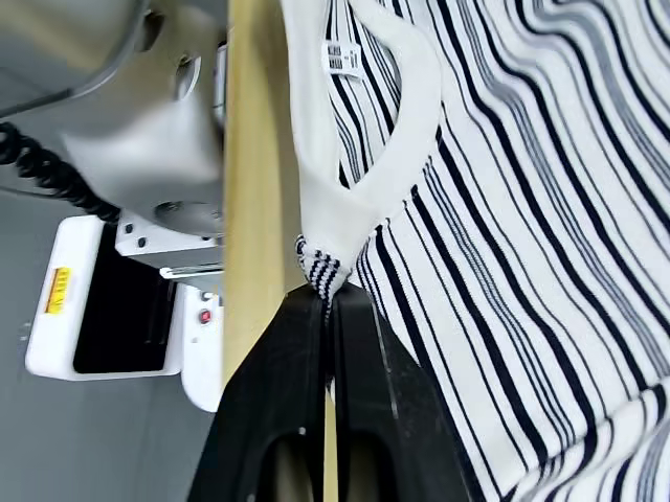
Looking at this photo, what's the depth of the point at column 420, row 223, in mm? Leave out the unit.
149
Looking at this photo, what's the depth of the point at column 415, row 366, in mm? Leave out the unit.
63
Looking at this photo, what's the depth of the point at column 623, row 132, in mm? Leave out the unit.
147
